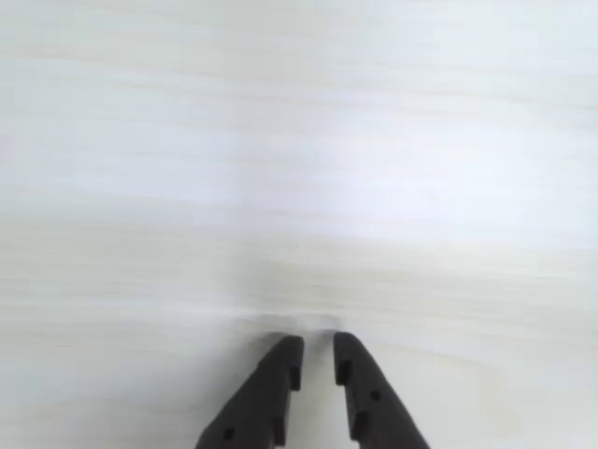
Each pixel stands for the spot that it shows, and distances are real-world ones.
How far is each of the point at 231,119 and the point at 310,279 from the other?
6.8 cm

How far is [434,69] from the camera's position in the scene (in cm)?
12.3

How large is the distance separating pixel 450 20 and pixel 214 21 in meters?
0.09

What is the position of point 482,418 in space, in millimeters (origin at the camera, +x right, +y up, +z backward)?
(83, -68, -128)

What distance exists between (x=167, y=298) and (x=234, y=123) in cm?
7.0

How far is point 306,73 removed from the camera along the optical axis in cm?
12.2

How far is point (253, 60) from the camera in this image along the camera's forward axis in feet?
0.40

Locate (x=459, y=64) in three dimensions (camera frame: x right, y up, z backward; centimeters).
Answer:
(7.1, 6.9, -12.3)

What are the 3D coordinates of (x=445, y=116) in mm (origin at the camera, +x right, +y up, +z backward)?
(65, 49, -123)

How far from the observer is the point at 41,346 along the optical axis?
121mm

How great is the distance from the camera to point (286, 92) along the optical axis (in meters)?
0.12

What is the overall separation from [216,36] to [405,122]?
0.08m

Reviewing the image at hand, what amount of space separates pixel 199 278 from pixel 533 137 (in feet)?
0.46

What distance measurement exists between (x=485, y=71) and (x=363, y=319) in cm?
10.5

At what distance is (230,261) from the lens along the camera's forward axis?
12.4 cm

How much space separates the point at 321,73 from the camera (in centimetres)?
12.2

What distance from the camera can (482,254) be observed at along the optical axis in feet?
0.41

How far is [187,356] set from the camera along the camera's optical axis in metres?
0.12
